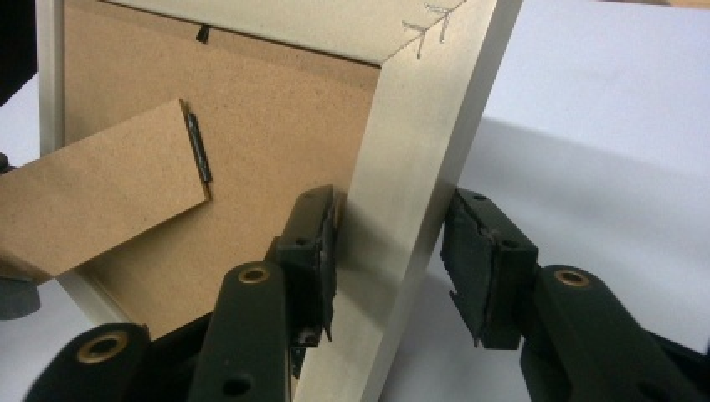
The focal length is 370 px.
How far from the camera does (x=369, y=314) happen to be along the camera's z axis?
0.10 metres

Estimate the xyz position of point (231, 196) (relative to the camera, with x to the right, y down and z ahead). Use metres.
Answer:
(-0.049, -0.001, 0.146)

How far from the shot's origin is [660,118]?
0.601ft

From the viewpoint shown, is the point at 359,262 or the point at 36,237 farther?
the point at 36,237

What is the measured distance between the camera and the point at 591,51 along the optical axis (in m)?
0.21

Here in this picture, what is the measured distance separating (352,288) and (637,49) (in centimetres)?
22.3

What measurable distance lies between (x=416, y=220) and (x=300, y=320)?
1.36 inches

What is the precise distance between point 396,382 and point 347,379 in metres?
0.07

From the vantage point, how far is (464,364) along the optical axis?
15.9 cm

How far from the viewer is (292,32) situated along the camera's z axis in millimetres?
100

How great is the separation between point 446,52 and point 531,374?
2.61 inches

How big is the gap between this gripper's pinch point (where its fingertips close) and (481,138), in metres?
0.12

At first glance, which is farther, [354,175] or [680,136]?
[680,136]

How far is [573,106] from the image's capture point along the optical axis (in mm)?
200

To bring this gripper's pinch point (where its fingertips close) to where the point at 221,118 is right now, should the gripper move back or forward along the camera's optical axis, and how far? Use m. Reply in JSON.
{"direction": "forward", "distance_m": 0.031}

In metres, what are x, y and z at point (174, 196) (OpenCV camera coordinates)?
(-0.077, -0.002, 0.155)

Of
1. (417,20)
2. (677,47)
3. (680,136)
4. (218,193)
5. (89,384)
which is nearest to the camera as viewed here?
(89,384)

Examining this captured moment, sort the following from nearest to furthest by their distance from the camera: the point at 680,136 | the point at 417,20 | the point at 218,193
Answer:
the point at 417,20
the point at 218,193
the point at 680,136

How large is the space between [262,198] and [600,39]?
0.723 feet

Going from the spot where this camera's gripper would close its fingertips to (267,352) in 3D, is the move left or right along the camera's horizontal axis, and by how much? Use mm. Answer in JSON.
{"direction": "left", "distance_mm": 21}

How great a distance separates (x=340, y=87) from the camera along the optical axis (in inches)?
3.84

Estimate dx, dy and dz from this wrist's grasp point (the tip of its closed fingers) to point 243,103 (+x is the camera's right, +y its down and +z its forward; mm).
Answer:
(-49, -42, 19)

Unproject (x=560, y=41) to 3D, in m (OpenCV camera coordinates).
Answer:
(0.128, -0.099, 0.224)

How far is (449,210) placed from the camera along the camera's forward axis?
94 mm

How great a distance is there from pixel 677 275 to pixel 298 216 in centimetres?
16.4

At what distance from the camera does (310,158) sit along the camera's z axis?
11.1cm
